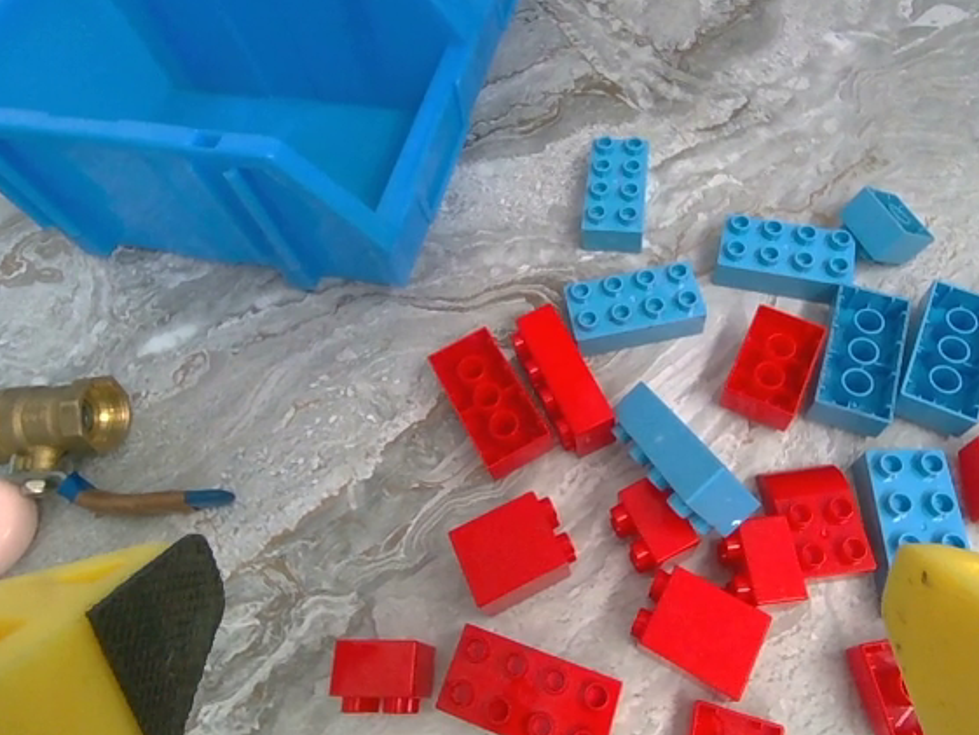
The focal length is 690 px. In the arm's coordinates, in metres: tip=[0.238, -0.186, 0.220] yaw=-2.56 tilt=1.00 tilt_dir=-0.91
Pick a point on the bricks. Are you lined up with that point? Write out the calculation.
Bricks: pixel (674, 461)
Spot straight below the gripper: (604, 681)
Error right in the picture ≈ 0.031 m
Error up in the picture ≈ 0.073 m
Picture right, in the arm's axes = (cos(yaw), sin(yaw)) = (cos(-2.56), sin(-2.56)) = (-0.836, -0.549)
Picture up, in the arm's axes = (-sin(yaw), cos(yaw)) = (0.549, -0.836)
Move = error right × picture right + error up × picture up = 0.031 × (-0.836, -0.549) + 0.073 × (0.549, -0.836) = (0.014, -0.078) m
New position = tip + move = (0.238, -0.186) + (0.014, -0.078) = (0.252, -0.264) m
Distance to move = √(0.014² + (-0.078)²) = 0.079 m
Lined up (within 0.02 m)? 0.079 ≥ 0.02, so no
